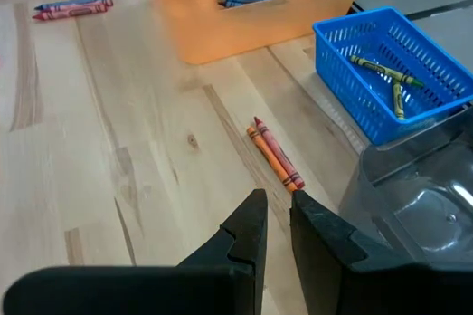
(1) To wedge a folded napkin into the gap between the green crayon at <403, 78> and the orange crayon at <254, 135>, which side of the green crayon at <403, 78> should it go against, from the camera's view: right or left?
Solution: Left.
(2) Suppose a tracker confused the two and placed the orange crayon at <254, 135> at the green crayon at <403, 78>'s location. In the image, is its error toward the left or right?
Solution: Right.
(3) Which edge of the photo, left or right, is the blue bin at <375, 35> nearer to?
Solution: Right.
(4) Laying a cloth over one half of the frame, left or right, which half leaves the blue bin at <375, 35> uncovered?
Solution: Left.
